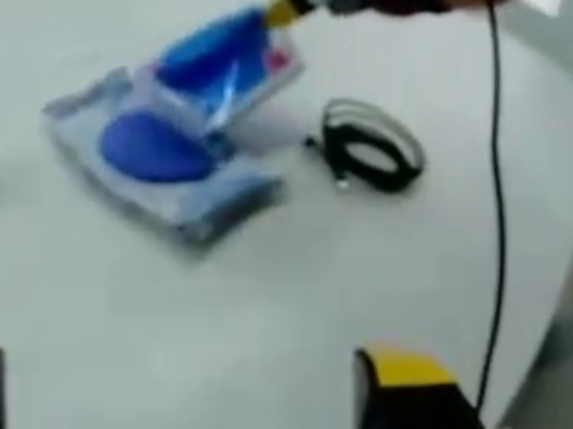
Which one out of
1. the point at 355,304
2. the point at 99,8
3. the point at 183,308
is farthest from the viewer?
the point at 99,8

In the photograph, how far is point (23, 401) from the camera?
155 millimetres

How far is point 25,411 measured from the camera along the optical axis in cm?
15.2

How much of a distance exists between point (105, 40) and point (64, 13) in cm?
17.1

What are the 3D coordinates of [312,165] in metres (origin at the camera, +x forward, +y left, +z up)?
(0.365, -0.025, 0.045)

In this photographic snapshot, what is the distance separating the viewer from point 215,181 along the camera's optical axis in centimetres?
29.1

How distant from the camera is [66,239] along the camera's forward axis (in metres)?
0.24

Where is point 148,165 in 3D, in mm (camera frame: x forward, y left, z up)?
(283, 103, 37)

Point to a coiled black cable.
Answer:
(370, 142)

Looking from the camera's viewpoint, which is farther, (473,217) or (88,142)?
(473,217)

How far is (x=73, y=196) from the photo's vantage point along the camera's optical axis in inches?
10.43

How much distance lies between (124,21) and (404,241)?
0.54 meters

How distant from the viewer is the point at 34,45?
0.44 metres

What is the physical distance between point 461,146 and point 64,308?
479 millimetres

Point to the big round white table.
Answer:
(127, 310)

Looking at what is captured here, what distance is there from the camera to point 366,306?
0.26 m

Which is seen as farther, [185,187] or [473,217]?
[473,217]

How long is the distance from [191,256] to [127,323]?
0.07 metres

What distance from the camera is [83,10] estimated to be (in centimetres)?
57.4
